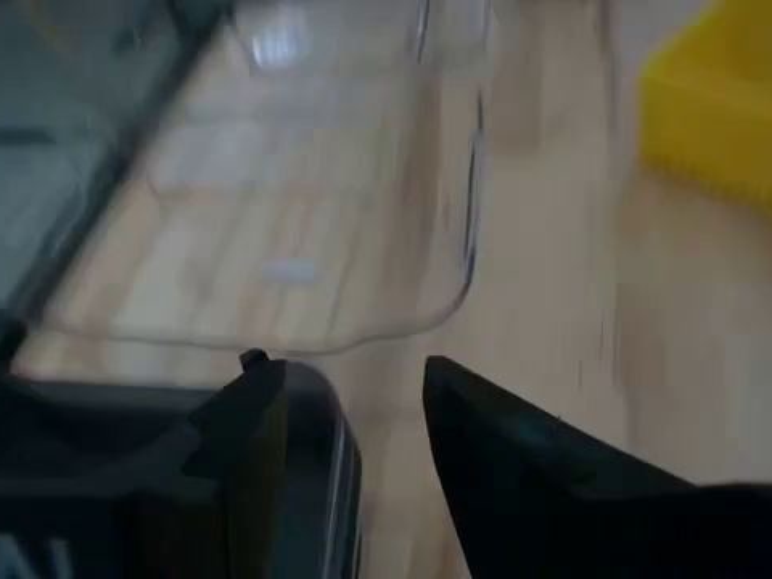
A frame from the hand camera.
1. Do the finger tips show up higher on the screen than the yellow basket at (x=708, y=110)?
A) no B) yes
A)
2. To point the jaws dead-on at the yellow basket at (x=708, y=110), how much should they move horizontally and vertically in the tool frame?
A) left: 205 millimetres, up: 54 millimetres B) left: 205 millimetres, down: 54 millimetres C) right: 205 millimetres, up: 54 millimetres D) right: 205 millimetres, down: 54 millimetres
C)
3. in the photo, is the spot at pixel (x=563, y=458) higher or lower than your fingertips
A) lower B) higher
A)
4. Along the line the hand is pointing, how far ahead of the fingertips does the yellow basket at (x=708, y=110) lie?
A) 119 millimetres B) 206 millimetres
B)
